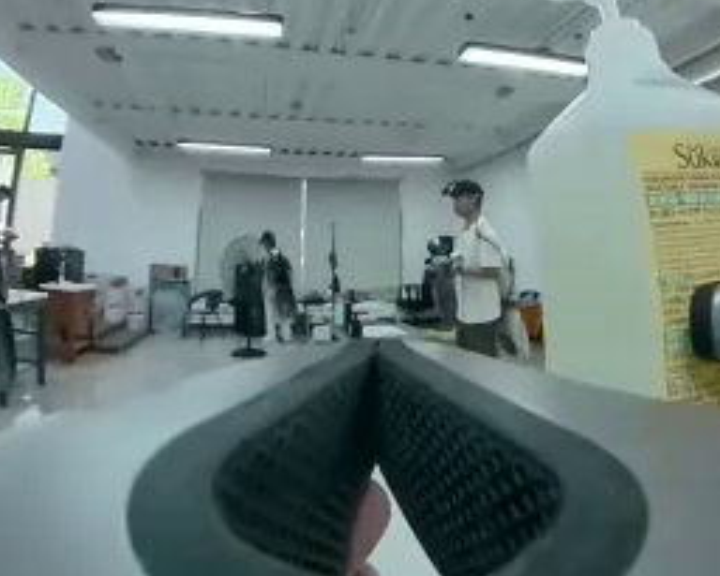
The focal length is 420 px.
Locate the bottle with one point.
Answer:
[653, 217]

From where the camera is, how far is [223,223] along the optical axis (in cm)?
551.7

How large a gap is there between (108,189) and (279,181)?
250.0 cm

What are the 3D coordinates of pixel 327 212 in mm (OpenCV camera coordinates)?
(-438, -992, 5649)

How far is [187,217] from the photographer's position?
19.010 ft

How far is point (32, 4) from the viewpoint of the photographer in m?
2.154

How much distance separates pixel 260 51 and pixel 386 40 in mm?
1051

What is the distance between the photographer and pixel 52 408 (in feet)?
9.594

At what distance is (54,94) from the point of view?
3.445 meters

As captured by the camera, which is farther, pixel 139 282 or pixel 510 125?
pixel 139 282

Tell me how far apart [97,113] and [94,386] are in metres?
3.086

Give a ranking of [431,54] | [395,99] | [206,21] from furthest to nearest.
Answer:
[395,99], [431,54], [206,21]

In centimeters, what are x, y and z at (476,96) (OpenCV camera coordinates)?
(123.2, -193.0, 397.7)

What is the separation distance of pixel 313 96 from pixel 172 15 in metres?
2.209

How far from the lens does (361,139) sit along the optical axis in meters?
5.002

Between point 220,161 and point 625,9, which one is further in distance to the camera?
point 220,161

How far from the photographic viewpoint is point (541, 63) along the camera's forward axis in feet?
8.410

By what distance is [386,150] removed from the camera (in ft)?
16.515
